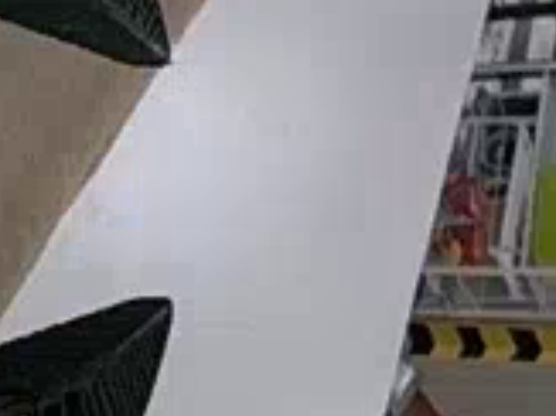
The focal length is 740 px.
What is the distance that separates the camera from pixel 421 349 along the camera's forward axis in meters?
2.622

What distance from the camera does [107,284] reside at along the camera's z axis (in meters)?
0.419

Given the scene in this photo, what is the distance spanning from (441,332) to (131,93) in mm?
2282

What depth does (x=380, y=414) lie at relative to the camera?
68.7cm

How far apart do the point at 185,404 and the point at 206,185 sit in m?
0.133

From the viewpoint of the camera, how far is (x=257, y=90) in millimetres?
539

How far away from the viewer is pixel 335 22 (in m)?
0.638

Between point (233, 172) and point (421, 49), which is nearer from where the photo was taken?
point (233, 172)

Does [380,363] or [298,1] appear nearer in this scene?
[298,1]

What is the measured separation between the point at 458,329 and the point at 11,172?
2317mm

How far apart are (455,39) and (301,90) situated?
37.7 cm

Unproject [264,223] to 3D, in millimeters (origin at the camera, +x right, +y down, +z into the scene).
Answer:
(-7, 11, 542)

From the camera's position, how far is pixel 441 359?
268.1 cm

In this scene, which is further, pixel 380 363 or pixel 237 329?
pixel 380 363

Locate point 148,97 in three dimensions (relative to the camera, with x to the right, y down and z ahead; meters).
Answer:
(-0.071, -0.064, 0.446)

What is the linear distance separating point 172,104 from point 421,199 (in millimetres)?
386

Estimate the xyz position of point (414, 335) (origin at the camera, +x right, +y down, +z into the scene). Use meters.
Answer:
(0.489, 0.457, 2.622)

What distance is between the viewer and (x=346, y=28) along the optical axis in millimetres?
654

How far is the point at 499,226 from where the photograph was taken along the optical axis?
234.7cm

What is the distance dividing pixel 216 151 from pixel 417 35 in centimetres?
37.9

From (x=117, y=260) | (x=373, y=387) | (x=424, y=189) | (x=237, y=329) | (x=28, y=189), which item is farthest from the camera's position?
(x=424, y=189)

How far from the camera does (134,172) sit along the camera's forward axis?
0.437 m

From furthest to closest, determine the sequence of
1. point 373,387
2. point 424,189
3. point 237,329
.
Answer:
point 424,189 → point 373,387 → point 237,329
